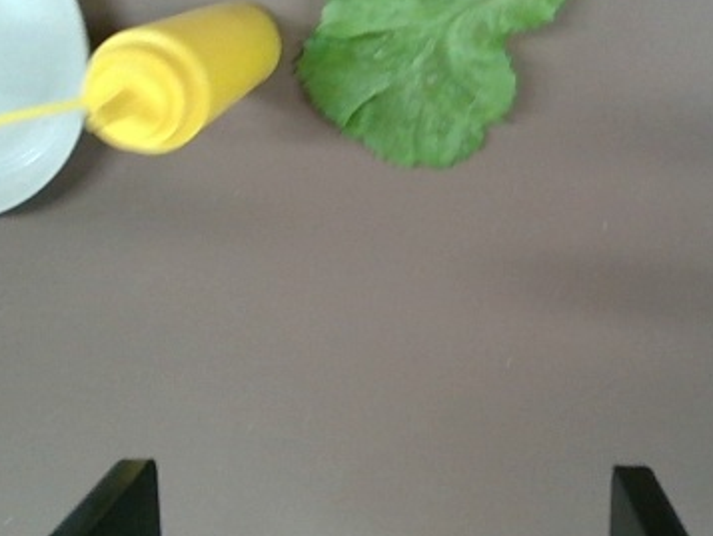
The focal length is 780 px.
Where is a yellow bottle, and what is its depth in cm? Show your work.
Location: (178, 75)
Opposite edges: (97, 48), (156, 154)
Apparent size = √((156 - 97)² + (154 - 48)²) = 121 px
True size ≈ 4.5 cm
Distance from the camera = focal length × true size / apparent size = 780 × 4.5 / 121 = 29.0 cm
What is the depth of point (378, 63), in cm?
41.1
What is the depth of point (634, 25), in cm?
41.5
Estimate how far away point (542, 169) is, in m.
0.444
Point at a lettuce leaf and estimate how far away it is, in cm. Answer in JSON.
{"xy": [434, 39], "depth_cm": 40.7}
